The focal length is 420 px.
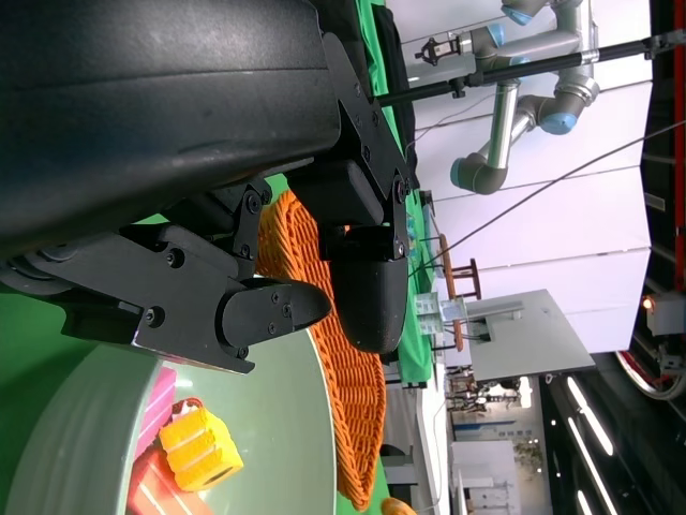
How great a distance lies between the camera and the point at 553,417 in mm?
5015

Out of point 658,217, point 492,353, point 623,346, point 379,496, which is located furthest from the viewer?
point 658,217

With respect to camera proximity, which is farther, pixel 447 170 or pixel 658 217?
pixel 658 217

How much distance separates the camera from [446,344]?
1215mm

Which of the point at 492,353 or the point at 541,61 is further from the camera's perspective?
the point at 492,353

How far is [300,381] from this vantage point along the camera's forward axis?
292mm

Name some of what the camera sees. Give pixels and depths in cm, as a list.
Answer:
- basket (343,365): 51.2 cm

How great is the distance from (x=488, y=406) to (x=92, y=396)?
5450 mm

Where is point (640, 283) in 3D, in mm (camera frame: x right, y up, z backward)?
(1387, -120, -1978)

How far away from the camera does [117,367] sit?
15.3cm

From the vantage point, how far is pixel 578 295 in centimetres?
206.4

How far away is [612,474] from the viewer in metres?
5.02

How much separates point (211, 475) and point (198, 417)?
1.26 inches

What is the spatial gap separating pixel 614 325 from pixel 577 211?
26.63 inches

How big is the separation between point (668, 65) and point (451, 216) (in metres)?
2.73

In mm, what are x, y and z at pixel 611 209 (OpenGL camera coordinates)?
(1180, 221, -1874)

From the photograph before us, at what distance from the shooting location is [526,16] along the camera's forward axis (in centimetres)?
141.5

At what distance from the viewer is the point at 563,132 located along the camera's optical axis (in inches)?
60.82
